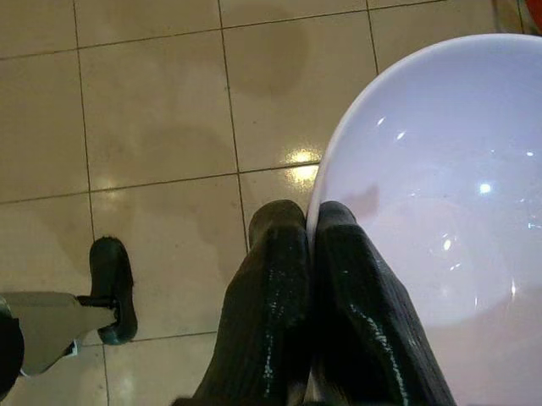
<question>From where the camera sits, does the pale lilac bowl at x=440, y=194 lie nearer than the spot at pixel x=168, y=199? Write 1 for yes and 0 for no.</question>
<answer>1</answer>
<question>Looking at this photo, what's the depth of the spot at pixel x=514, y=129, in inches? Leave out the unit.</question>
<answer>5</answer>
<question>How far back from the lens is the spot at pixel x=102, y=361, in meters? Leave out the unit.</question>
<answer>0.67</answer>
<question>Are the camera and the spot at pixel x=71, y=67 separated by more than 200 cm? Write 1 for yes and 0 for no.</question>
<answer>0</answer>
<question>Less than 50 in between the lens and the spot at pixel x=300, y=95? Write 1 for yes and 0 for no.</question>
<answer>1</answer>
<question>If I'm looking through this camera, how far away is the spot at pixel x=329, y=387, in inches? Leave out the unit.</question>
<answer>3</answer>
